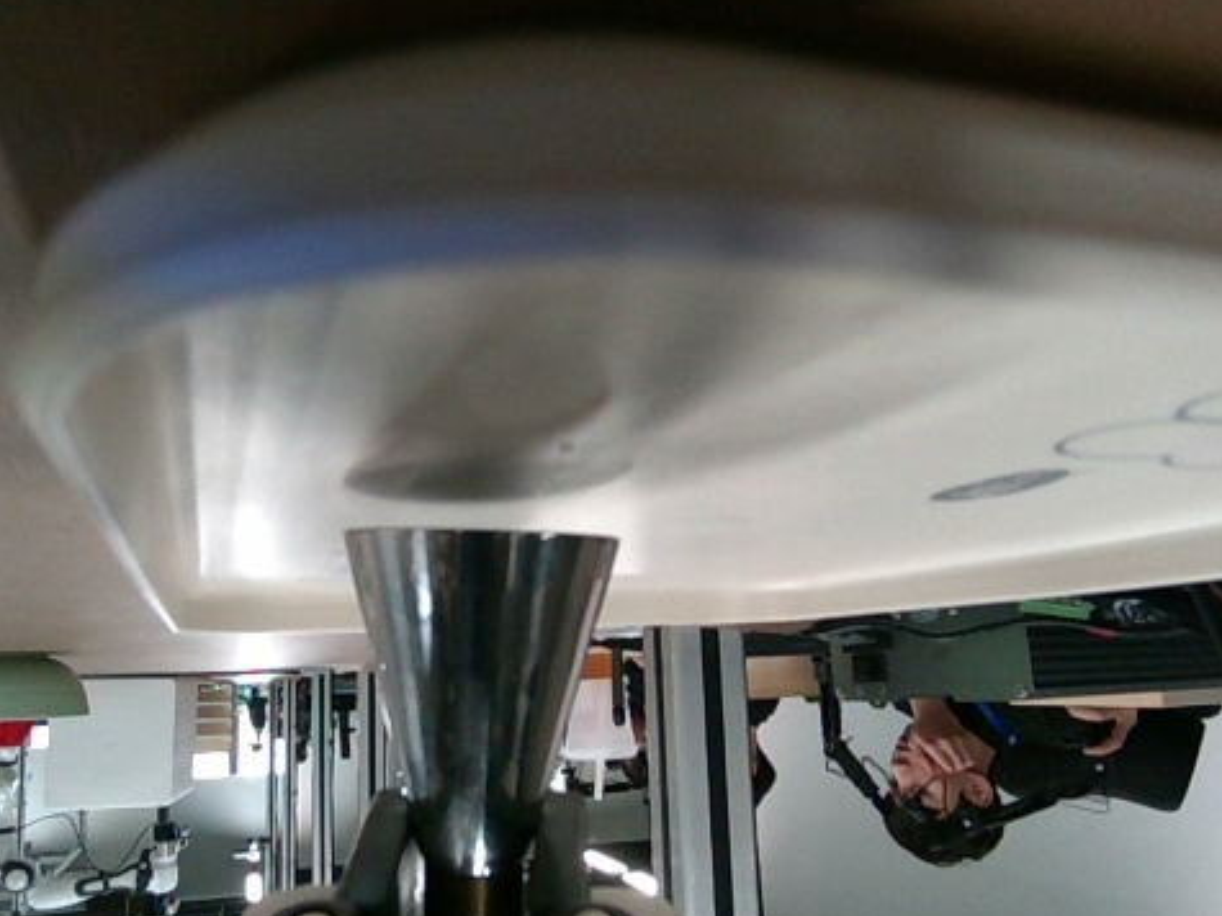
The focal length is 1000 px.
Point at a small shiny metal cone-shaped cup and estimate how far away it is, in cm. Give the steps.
Position in the image: (482, 616)
Opposite edges: (482, 533), (482, 876)
Size in the image = 876 − 533 = 343 px
Physical size ≈ 4.7 cm
Depth = focal length × physical size / size in the image = 1000 × 4.7 / 343 = 13.7 cm
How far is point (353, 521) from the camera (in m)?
0.175
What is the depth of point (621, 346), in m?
0.087
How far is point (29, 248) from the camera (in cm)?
7.3
